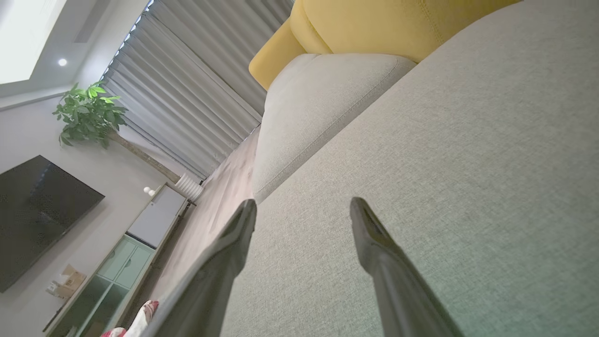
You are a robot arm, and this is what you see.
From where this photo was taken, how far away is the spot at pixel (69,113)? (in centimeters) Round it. Approx. 254 centimetres.
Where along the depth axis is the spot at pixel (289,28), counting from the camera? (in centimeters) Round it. Approx. 235 centimetres.
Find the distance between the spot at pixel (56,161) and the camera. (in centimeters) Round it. Approx. 237 centimetres.
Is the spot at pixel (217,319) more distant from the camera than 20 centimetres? No.
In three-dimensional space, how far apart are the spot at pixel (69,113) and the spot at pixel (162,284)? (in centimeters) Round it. Approx. 232 centimetres.
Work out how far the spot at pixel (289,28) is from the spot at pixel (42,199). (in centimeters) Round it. Approx. 285 centimetres.
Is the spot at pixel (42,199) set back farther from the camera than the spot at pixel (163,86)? No.
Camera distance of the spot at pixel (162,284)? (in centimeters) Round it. Approx. 195 centimetres.
